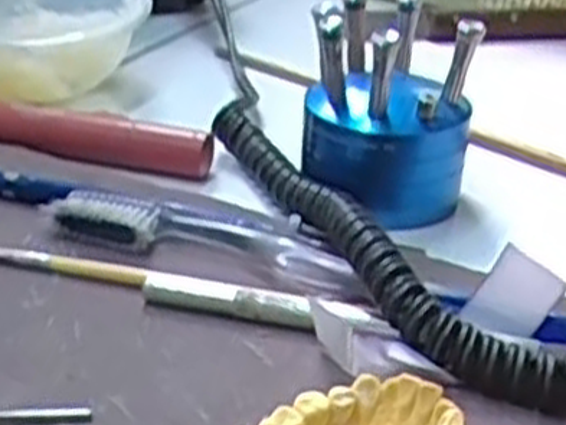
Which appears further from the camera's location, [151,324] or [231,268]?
[231,268]

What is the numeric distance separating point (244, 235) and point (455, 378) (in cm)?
9.0

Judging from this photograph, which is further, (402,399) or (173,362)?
(173,362)

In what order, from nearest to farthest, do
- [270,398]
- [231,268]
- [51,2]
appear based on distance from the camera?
1. [270,398]
2. [231,268]
3. [51,2]

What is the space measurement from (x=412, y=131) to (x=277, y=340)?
0.317 feet

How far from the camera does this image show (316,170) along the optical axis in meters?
0.386

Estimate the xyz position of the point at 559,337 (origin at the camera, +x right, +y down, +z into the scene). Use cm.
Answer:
(7.7, 3.5, 30.5)

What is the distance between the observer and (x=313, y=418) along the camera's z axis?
0.242m

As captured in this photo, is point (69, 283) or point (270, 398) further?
point (69, 283)

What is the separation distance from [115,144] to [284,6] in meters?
0.352

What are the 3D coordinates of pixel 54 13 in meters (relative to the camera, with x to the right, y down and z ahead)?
(-0.095, -0.083, 0.451)

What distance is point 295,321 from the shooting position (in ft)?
1.024

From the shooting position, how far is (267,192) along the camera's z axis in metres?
0.389

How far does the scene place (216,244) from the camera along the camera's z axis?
1.151 feet

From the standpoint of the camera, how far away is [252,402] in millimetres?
283

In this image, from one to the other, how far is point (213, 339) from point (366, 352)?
4.6cm

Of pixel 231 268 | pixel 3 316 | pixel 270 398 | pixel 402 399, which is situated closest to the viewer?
pixel 402 399

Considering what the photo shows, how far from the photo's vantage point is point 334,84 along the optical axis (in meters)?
0.375

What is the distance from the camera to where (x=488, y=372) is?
11.30 inches

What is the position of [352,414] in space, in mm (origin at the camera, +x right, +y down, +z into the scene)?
(16, 46, 246)

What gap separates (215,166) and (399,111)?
3.27 inches

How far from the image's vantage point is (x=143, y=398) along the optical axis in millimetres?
280
